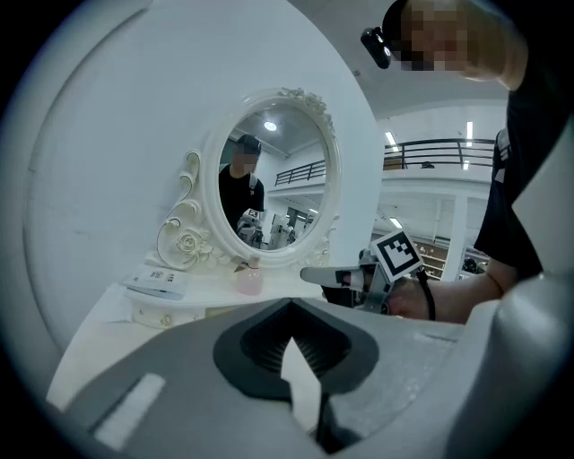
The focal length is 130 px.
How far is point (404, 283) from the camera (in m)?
0.160
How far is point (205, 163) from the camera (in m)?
0.293
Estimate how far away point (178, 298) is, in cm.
21.5
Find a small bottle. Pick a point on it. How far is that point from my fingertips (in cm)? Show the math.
Where the fingertips would meet: at (297, 292), depth ≈ 11.0 cm
Small bottle: at (249, 278), depth ≈ 34.4 cm
Forward = object depth − fingertip depth = 34.4 − 11.0 = 23.4 cm
Right of the fingertips ≈ -11.1 cm
Down from the fingertips ≈ 7.5 cm
Straight-line distance = √(forward² + right² + down²) = √(23.4² + (-11.1)² + 7.5²) = 27.0 cm
